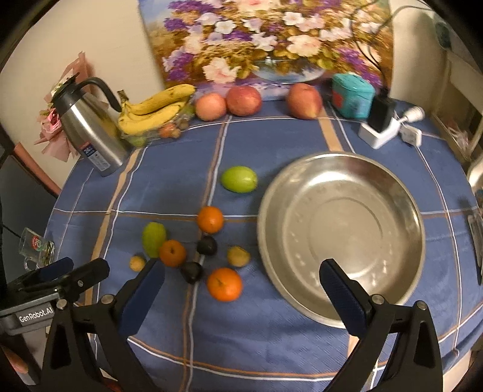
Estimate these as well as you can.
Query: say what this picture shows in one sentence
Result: A two-armed black gripper reaches over a table with a blue striped cloth, scattered fruit and a large empty metal bowl.
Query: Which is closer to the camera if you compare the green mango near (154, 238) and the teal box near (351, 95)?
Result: The green mango
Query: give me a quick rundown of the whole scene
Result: A table covered in a striped blue cloth has loose fruit in the middle and a big round metal bowl on the right. Along the back are a metal flask, bananas in a clear bowl, some reddish fruit and a small teal box, with a floral picture behind them. Black gripper parts come in from the lower left and lower right.
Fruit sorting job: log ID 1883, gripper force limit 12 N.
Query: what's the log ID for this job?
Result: 1883
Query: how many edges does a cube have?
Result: 12 edges
